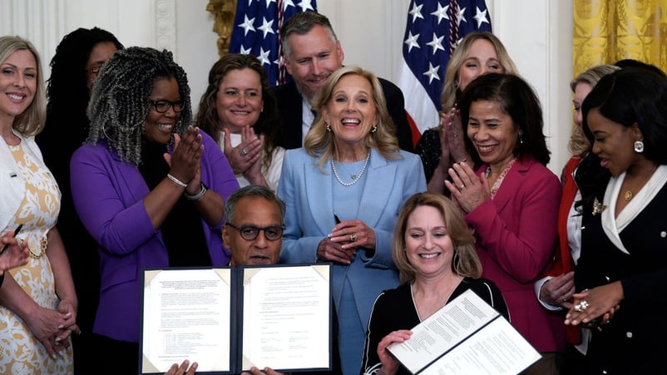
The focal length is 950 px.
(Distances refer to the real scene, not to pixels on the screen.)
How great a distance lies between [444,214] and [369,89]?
35.6 inches

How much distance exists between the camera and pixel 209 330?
330cm

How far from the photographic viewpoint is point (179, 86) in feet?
13.9

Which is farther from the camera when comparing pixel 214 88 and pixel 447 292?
pixel 214 88

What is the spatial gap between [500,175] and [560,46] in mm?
2553

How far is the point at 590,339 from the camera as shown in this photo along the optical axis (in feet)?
12.0

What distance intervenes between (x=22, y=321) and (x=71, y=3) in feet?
10.4

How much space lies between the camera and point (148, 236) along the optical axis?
153 inches

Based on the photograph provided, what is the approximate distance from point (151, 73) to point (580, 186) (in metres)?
1.85

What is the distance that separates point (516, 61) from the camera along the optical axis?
6365 millimetres

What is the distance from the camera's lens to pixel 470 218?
384cm

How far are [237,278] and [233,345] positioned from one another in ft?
0.76

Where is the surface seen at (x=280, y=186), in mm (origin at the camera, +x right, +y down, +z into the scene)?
(-240, -4, 4302)

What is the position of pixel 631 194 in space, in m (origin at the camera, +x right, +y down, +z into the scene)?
(1.09, 0.03, 3.45)

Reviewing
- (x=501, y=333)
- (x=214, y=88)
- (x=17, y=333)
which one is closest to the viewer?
(x=501, y=333)

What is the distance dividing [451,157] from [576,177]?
2.61 feet

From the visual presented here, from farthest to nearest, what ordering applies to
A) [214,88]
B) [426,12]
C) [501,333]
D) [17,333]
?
[426,12] > [214,88] > [17,333] > [501,333]

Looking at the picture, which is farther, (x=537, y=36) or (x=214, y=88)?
(x=537, y=36)

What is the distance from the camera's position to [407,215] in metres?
3.73

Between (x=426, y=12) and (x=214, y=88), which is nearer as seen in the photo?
(x=214, y=88)

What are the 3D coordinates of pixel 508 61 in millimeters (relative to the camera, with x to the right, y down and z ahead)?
(908, -651, 4911)

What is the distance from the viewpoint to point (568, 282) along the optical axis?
3.82 meters

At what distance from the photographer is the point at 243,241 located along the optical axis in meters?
3.68
